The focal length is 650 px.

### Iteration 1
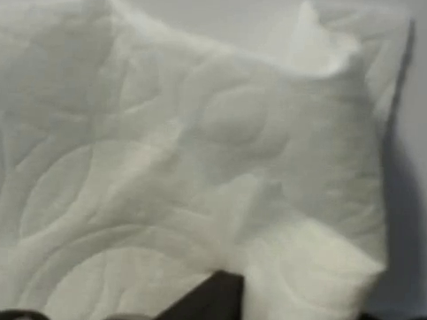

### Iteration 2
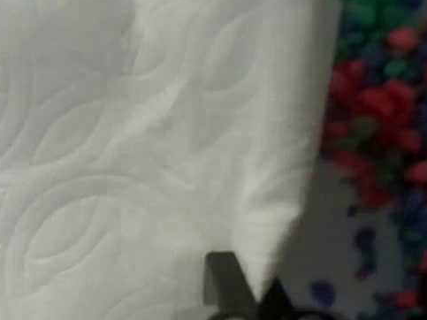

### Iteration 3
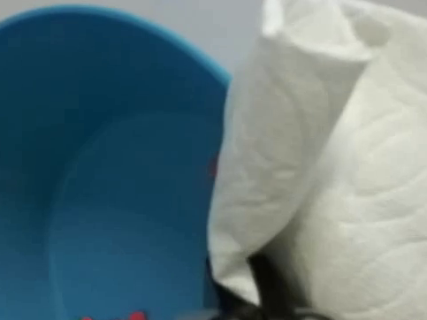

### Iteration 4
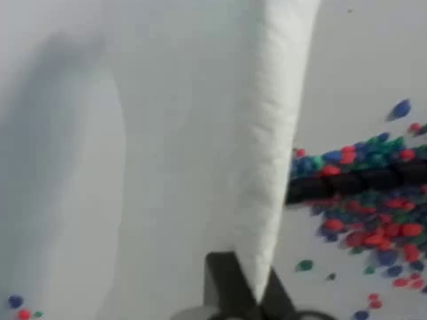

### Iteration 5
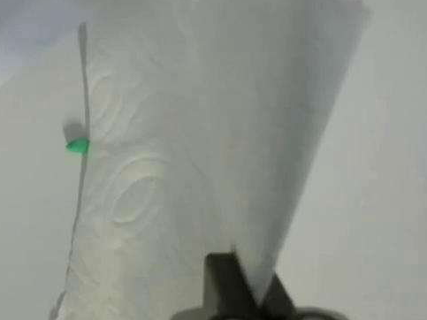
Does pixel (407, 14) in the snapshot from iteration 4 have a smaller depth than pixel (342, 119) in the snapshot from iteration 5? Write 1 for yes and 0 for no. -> 0
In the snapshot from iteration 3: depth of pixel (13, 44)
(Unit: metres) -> ~0.198 m
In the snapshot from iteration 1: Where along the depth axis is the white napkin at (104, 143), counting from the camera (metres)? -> ~0.138 m
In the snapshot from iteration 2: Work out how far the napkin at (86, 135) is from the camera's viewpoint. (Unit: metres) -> ~0.162 m
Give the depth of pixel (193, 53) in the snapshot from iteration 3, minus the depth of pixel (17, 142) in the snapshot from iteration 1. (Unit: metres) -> 0.029 m
